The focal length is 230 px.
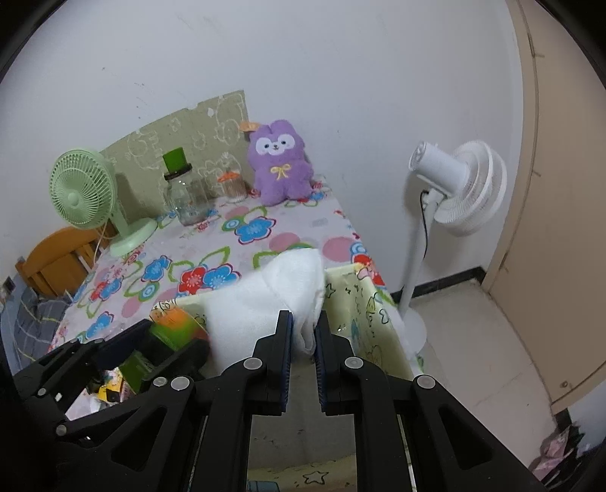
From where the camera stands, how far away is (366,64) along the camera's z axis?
440 millimetres

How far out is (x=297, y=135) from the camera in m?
0.51

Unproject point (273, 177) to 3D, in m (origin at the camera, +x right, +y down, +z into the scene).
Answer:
(-0.061, -0.178, 0.484)

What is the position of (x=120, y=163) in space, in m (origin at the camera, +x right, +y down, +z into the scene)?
(-0.543, -0.288, 0.501)

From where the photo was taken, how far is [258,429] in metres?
0.17

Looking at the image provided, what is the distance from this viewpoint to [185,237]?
48.2 centimetres

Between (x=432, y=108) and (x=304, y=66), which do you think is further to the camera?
(x=432, y=108)

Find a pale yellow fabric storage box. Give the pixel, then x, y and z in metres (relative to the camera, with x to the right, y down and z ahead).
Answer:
(359,303), at (0.047, 0.035, 0.181)

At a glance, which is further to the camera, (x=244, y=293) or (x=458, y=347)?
(x=458, y=347)

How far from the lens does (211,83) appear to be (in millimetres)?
434

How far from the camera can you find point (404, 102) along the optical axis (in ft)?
1.68

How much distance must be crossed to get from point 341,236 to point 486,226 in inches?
36.85

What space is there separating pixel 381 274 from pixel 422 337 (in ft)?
1.23

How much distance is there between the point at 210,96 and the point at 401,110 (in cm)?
52.6

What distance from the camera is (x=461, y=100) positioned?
48.9cm

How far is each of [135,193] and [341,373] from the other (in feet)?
2.52

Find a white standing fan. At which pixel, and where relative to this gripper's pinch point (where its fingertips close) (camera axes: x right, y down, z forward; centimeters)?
(454, 190), offset (40.1, -21.8, 36.7)

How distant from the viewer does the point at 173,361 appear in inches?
3.92

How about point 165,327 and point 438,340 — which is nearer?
point 165,327
